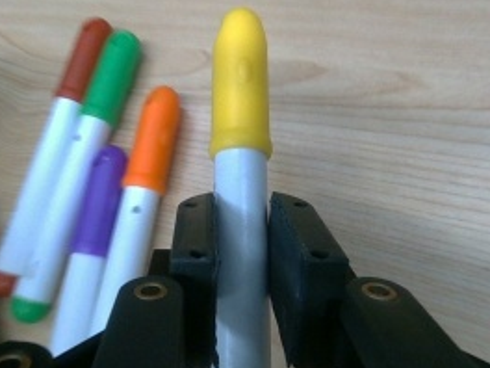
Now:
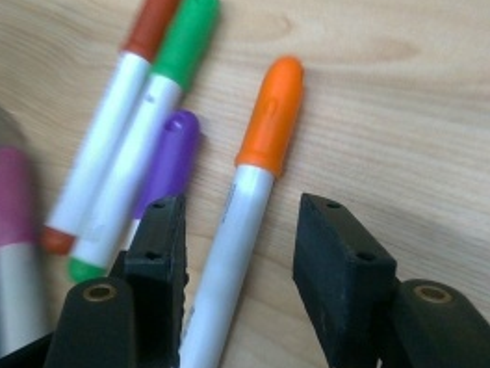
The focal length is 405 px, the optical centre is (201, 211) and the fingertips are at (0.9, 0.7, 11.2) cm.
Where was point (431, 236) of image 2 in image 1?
[351, 240]
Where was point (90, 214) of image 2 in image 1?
[31, 253]
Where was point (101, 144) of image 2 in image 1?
[39, 185]
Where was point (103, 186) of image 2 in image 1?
[42, 225]
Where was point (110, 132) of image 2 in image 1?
[47, 173]
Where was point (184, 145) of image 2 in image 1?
[114, 179]
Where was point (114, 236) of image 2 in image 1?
[52, 273]
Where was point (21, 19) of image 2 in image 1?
out of view
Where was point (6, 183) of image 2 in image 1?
out of view
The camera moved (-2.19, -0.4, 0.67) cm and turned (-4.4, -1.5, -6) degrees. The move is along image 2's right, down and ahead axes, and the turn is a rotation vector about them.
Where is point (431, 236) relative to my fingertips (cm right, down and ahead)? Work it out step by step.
In image 1: (351, 240)
Lens distortion: small
Corrected for the turn = (351, 240) rotated by (4.4, 1.5, 6) degrees = (360, 225)
Shift in x = 360 - 431 = -71 px
Pixels from centre = 360 - 201 = 159 px
Depth = (focal length * move right - pixels from centre * move ahead) / shift = (405 * (-2.19) - 159 * 0.67) / (-71) = (-886.95 - 106.53) / (-71) = -993.48 / (-71) = 14.0 cm
Right of the camera = (x - centre x) * depth / focal length = (431 - 201) * 14.0 / 405 = 8.0 cm
Down from the camera = (y - centre y) * depth / focal length = (236 - 211) * 14.0 / 405 = 0.9 cm
Offset = (right, down, depth) - fingertips = (8.0, 0.9, 14.0) - (0.9, 0.7, 11.2) = (7.1, 0.2, 2.8) cm
Would the fingertips close on that exact spot? no
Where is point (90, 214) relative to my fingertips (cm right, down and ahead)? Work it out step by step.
In image 1: (31, 253)
Lens distortion: small
Corrected for the turn = (31, 253) rotated by (4.4, 1.5, 6) degrees = (42, 204)
Shift in x = 42 - 90 = -48 px
Pixels from centre = 42 - 201 = -159 px
Depth = (focal length * move right - pixels from centre * move ahead) / shift = (405 * (-2.19) - (-159) * 0.67) / (-48) = (-886.95 - (-106.53)) / (-48) = -780.42 / (-48) = 16.3 cm
Right of the camera = (x - centre x) * depth / focal length = (90 - 201) * 16.3 / 405 = -4.5 cm
Down from the camera = (y - centre y) * depth / focal length = (214 - 211) * 16.3 / 405 = 0.1 cm
Offset = (right, down, depth) - fingertips = (-4.5, 0.1, 16.3) - (0.9, 0.7, 11.2) = (-5.4, -0.6, 5.1) cm
Would the fingertips close on that exact spot? no
